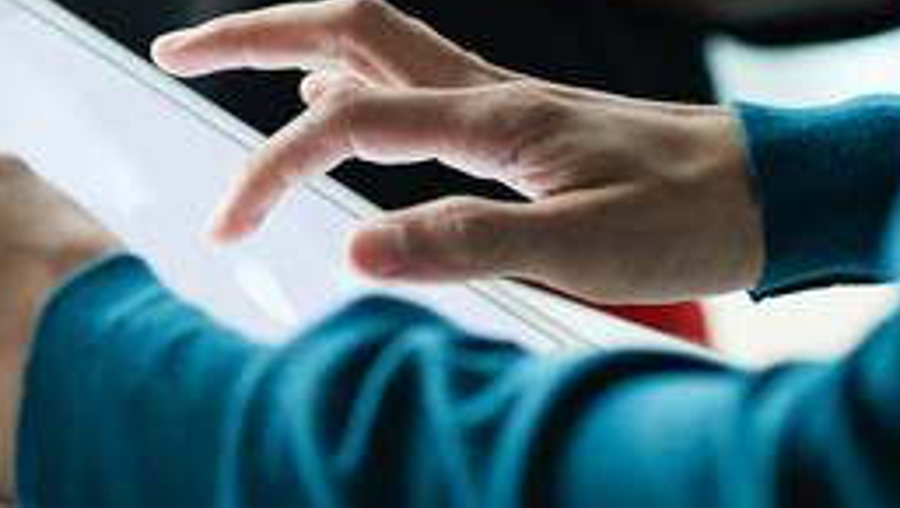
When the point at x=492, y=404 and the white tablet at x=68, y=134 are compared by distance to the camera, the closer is the point at x=492, y=404.
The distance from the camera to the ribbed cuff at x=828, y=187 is 115.7 centimetres.
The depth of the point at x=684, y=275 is 114.4 centimetres.
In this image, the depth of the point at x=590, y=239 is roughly 111.3 centimetres.
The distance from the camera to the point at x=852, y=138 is 116.1 centimetres.
